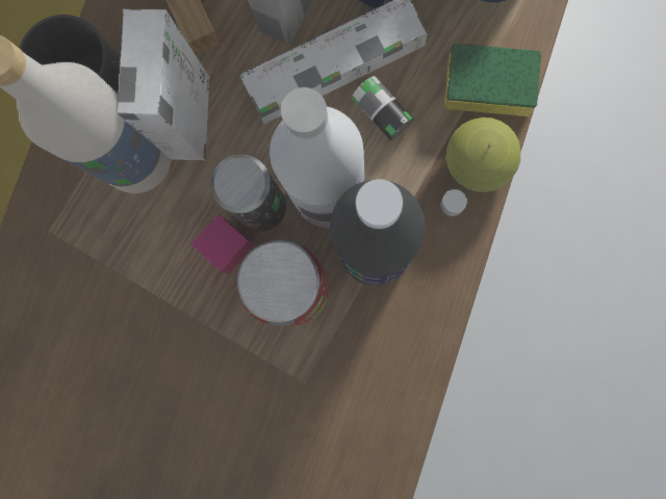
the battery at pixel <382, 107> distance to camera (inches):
30
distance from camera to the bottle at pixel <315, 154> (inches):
21
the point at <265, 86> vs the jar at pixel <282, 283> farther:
point at <265, 86>
